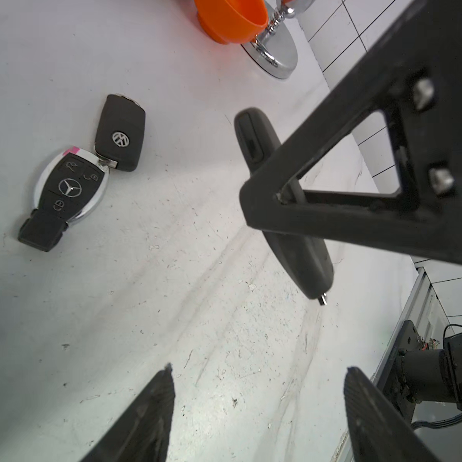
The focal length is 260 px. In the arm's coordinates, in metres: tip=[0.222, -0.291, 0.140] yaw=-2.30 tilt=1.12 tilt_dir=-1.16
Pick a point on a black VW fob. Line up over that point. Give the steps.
Black VW fob: at (119, 132)
Going straight down, the gripper lands at: (138, 379)
Error right in the picture ≈ -0.056 m
Error up in the picture ≈ 0.163 m
Picture right, in the arm's axes = (cos(yaw), sin(yaw)) = (cos(-2.30), sin(-2.30)) = (-0.666, -0.746)
Picture up, in the arm's axes = (-sin(yaw), cos(yaw)) = (0.746, -0.666)
Move = error right × picture right + error up × picture up = -0.056 × (-0.666, -0.746) + 0.163 × (0.746, -0.666) = (0.159, -0.067) m
New position = tip + move = (0.222, -0.291) + (0.159, -0.067) = (0.381, -0.358) m
Length of the move = √(0.159² + (-0.067)²) = 0.173 m
Lined up already (within 0.02 m)? 0.173 ≥ 0.02, so no
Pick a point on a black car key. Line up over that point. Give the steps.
Black car key: at (297, 248)
Going straight down, the gripper lands at: (138, 379)
Error right in the picture ≈ 0.006 m
Error up in the picture ≈ 0.044 m
Picture right, in the arm's axes = (cos(yaw), sin(yaw)) = (cos(-2.30), sin(-2.30)) = (-0.666, -0.746)
Picture up, in the arm's axes = (-sin(yaw), cos(yaw)) = (0.746, -0.666)
Move = error right × picture right + error up × picture up = 0.006 × (-0.666, -0.746) + 0.044 × (0.746, -0.666) = (0.029, -0.034) m
New position = tip + move = (0.222, -0.291) + (0.029, -0.034) = (0.251, -0.325) m
Length of the move = √(0.029² + (-0.034)²) = 0.045 m
Lined up already (within 0.02 m)? 0.045 ≥ 0.02, so no
